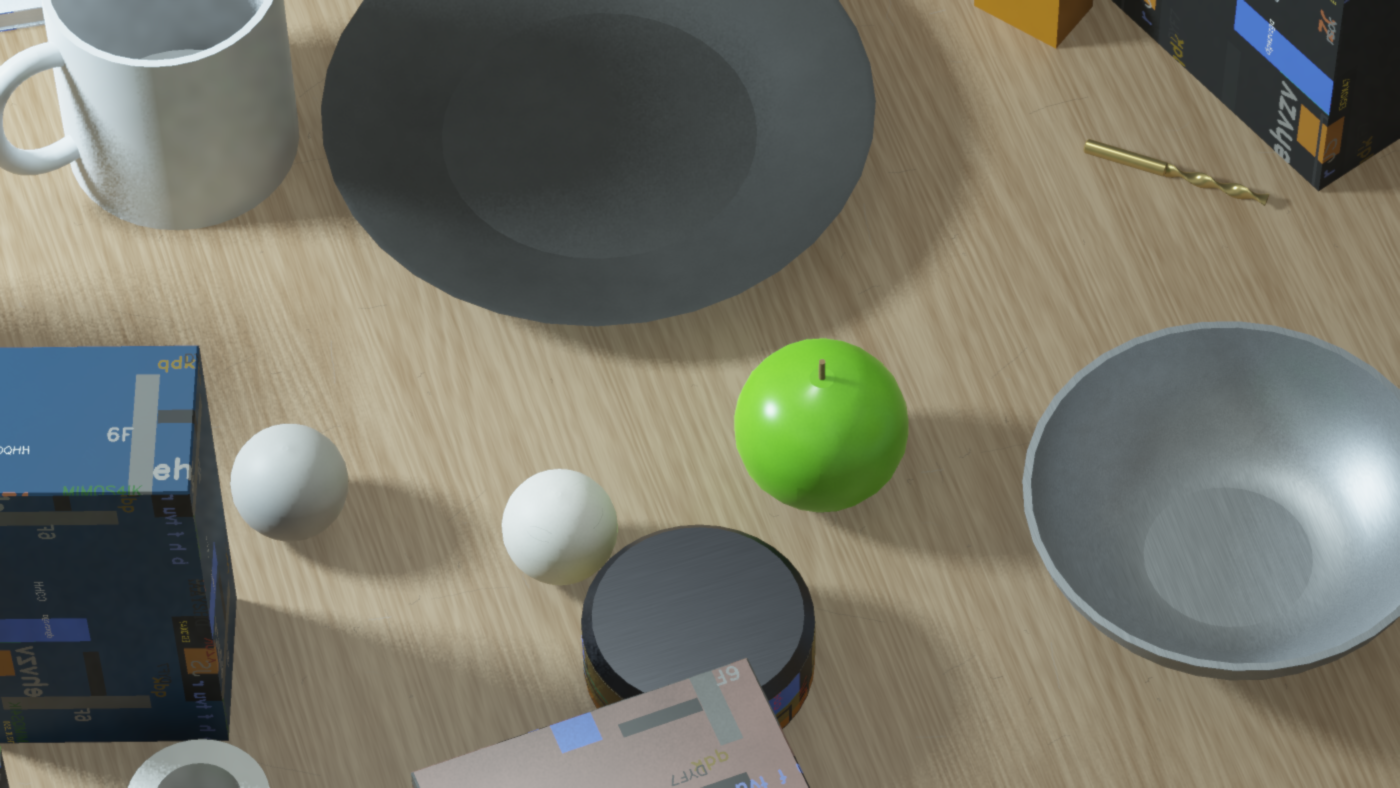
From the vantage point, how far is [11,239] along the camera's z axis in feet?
6.713

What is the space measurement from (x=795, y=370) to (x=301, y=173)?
9.69 inches

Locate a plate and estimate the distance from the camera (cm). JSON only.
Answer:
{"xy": [597, 146], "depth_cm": 206.5}

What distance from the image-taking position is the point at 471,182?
2.055m

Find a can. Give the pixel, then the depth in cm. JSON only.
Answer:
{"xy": [698, 616], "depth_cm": 189.6}

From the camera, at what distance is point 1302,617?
6.329 ft

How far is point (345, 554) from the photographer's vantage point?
1956mm

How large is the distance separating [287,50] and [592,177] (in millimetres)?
130

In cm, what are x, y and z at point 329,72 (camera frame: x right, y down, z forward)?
(-14.6, -12.7, 206.5)

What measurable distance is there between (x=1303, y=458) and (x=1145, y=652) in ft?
0.427

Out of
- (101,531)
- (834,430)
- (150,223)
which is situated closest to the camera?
(101,531)

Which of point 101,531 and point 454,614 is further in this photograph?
point 454,614

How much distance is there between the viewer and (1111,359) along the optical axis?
1.949m

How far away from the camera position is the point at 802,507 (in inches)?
76.50

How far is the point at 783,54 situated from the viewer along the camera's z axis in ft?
6.832

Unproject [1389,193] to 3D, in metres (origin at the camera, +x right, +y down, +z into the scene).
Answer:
(0.270, -0.079, 2.051)

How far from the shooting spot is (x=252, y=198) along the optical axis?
6.722 ft

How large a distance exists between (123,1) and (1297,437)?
49.2 centimetres
